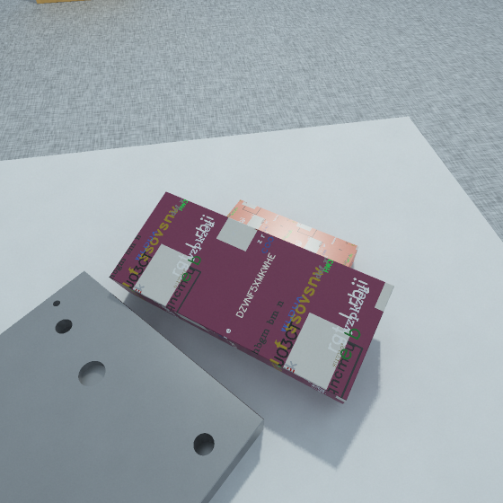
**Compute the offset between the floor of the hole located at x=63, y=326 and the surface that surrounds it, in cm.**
1.0

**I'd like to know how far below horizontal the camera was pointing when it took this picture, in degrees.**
51

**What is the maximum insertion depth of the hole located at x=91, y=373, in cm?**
0.6

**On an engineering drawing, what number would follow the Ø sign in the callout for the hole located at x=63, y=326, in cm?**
1.1

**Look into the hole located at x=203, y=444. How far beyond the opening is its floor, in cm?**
1.8

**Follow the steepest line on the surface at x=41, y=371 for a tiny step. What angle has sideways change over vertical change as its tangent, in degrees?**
90

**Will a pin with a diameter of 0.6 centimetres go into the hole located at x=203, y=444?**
yes

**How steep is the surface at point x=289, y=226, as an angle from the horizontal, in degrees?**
0

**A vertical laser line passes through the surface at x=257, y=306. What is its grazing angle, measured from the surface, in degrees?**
73

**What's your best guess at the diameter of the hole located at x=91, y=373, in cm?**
1.6

